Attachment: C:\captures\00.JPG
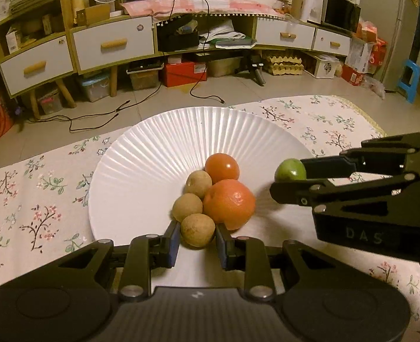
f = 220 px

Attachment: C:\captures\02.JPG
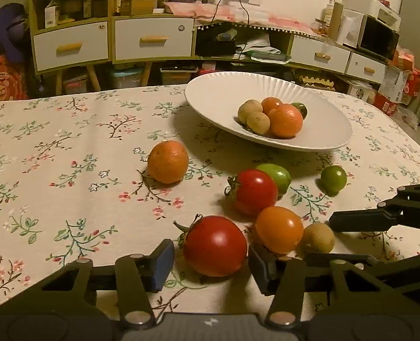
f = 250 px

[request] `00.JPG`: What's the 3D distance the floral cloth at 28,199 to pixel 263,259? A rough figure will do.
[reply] approx. 0.26 m
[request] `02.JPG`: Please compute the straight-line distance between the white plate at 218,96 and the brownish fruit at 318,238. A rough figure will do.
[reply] approx. 0.23 m
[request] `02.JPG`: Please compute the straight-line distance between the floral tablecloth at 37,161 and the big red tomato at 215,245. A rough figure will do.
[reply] approx. 0.21 m
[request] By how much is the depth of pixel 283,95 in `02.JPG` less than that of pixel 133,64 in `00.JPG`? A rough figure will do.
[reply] 0.59 m
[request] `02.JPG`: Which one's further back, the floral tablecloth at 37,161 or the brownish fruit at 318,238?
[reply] the floral tablecloth
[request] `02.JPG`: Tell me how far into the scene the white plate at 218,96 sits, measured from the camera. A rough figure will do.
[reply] approx. 0.32 m
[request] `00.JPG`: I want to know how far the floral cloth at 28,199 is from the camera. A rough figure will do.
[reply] approx. 0.19 m
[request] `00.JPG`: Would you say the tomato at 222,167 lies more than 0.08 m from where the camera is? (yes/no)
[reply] yes
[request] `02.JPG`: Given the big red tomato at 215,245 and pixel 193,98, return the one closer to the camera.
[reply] the big red tomato at 215,245
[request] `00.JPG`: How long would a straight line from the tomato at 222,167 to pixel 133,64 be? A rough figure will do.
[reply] approx. 0.98 m
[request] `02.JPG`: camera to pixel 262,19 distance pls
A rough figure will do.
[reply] approx. 1.08 m
